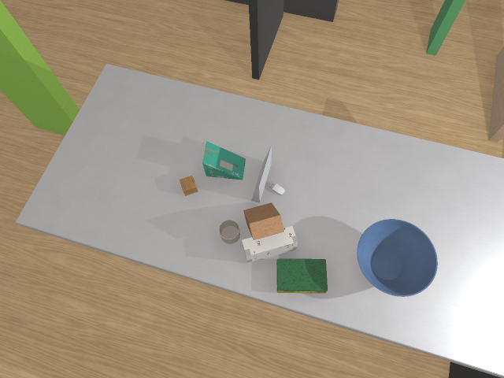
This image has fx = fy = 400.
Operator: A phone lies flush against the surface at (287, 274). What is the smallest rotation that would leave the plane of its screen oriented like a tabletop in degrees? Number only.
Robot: 0
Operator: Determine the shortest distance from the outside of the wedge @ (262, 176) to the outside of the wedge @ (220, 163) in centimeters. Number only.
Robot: 4
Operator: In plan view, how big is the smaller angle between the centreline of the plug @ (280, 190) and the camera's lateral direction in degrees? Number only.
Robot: 37
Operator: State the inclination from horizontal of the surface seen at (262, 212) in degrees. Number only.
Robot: 51
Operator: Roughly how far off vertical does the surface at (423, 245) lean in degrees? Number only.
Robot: 27
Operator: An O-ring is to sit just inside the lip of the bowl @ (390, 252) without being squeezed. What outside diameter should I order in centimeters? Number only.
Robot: 16
